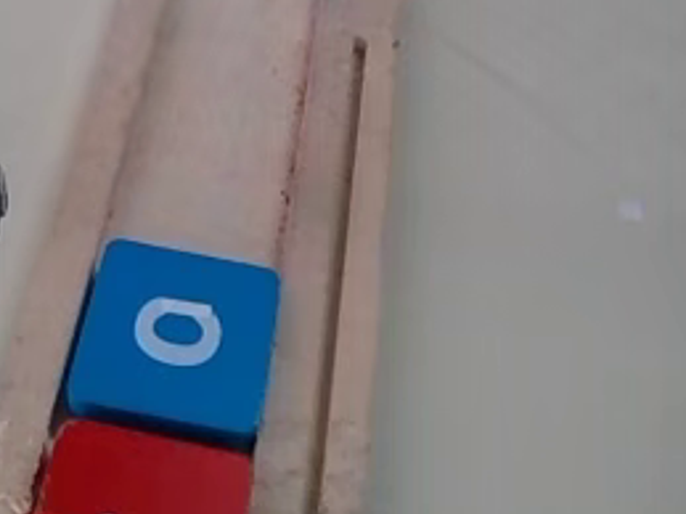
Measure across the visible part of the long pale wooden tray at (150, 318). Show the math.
Physical span ≈ 5.9 cm
Edges: (28, 299), (374, 355)
Span in pixels = sqrt((374 - 28)^2 + (355 - 299)^2) = 351 px
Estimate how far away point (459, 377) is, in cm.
18.4
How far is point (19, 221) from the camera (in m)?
0.186
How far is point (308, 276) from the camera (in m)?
0.186
